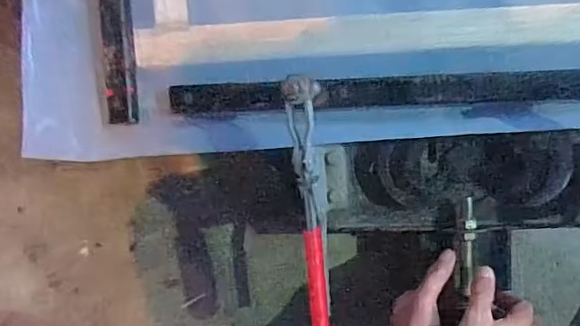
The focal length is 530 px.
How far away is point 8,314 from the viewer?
2.493 ft

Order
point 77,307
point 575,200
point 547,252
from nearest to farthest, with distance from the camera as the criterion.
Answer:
1. point 575,200
2. point 547,252
3. point 77,307

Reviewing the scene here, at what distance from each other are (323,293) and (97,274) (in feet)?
1.197

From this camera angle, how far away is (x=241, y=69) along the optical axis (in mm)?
585

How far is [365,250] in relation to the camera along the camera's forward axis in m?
0.641

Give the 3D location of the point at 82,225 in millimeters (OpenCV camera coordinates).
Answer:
(-259, 85, 729)

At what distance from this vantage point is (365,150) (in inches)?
22.28

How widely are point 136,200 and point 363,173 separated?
302 mm

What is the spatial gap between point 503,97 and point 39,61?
45.5 cm

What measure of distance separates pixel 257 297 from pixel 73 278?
0.835 feet

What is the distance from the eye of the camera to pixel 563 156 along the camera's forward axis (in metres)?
0.511

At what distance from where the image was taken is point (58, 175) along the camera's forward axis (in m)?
0.730

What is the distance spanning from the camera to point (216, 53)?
59.3 cm

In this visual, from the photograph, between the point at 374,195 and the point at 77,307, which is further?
the point at 77,307

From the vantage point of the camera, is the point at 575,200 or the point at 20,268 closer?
the point at 575,200

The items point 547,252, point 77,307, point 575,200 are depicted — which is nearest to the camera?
point 575,200

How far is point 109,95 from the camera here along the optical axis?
608mm

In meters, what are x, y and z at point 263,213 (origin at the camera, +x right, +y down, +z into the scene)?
(-0.028, 0.064, 0.659)

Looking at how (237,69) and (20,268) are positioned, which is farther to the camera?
(20,268)

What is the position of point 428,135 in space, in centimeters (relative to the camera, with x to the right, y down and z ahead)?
(14.7, -2.8, 54.4)

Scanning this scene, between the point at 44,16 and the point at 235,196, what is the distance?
26.1 centimetres

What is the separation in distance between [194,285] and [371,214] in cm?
26.3

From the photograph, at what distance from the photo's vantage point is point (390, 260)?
63.4 cm
